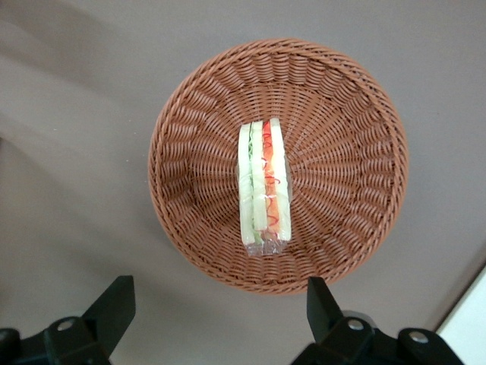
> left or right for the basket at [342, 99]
Right, judging by the image.
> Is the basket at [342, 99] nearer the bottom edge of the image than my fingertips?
No.
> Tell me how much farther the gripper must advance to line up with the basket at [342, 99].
20.3 cm more.
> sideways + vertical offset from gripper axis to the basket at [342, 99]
Move 12.7 cm to the right and 12.2 cm up.
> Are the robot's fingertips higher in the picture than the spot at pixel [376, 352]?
Yes.
